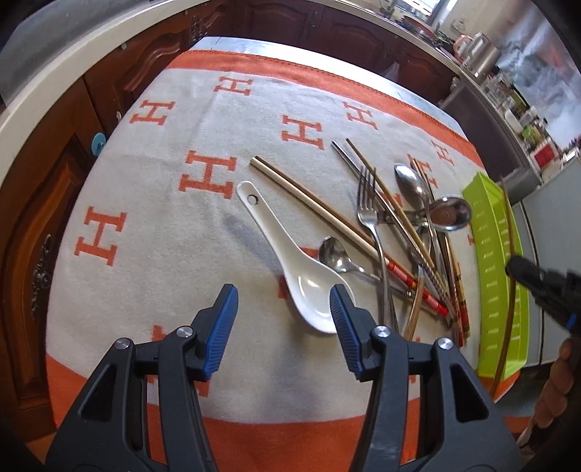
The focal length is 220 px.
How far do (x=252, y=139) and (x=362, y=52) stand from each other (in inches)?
37.15

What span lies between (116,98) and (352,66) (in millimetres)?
452

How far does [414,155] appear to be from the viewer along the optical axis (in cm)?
26.5

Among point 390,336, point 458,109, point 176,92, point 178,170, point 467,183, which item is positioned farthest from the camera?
point 458,109

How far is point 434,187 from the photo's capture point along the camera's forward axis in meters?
0.25

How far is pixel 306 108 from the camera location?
0.811 ft

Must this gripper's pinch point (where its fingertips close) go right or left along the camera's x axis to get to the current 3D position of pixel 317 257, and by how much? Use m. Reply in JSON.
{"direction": "right", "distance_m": 0.026}

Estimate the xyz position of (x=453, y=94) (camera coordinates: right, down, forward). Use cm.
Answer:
(85.3, -67.6, 72.8)

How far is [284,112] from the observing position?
234 mm

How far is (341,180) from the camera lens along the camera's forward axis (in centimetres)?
20.9

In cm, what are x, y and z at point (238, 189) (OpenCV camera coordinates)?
(-3.3, -2.7, 15.4)

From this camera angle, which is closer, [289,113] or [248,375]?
[248,375]

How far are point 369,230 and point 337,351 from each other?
10.9cm

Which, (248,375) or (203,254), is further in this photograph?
(203,254)

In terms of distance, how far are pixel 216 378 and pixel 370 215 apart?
0.18 m

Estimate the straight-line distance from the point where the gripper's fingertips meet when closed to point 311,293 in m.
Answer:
0.03

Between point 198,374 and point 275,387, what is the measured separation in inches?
3.48

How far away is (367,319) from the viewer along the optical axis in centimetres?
8.6

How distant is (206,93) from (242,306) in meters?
0.24

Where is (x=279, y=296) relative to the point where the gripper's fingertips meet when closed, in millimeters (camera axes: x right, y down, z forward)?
(-3, 14, 22)

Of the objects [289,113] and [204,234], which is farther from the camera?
[289,113]

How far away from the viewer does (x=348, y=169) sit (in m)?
0.22

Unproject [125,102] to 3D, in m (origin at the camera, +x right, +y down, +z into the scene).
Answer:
(-0.277, -0.218, 0.270)

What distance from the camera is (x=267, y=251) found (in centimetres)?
16.5

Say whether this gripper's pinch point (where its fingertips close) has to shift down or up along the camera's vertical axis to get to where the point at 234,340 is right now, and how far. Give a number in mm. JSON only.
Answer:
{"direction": "down", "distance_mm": 41}

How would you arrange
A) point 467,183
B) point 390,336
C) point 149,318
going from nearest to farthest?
point 390,336
point 149,318
point 467,183

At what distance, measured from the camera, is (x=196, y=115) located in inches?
8.07
